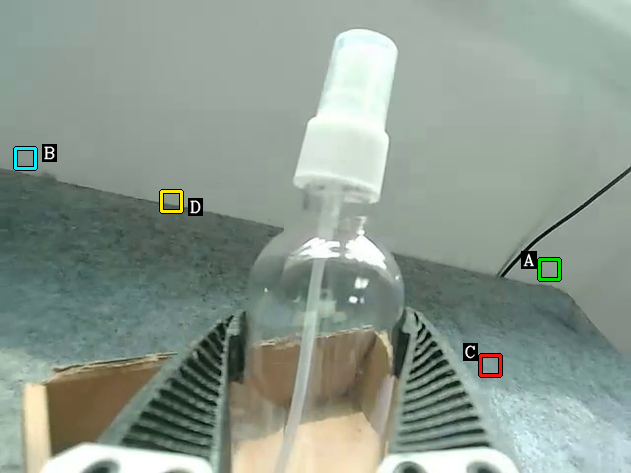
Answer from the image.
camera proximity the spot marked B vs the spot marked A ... the spot marked B
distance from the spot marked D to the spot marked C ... 27.3 centimeters
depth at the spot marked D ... 35.4 centimeters
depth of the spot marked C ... 32.4 centimeters
